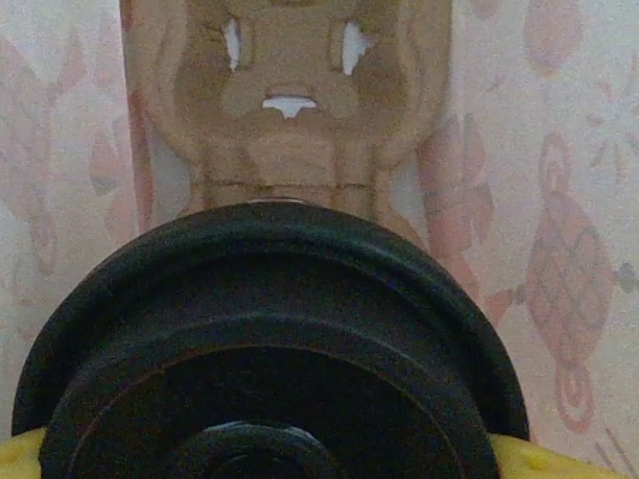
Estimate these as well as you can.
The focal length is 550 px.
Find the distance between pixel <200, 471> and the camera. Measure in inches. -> 2.9 inches.
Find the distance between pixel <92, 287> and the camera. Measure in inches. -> 3.1 inches.
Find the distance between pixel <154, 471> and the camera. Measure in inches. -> 2.9 inches.
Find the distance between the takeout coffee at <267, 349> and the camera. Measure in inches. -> 2.8 inches.
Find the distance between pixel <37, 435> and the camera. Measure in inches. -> 3.1 inches.
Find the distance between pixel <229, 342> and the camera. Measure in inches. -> 2.6 inches.
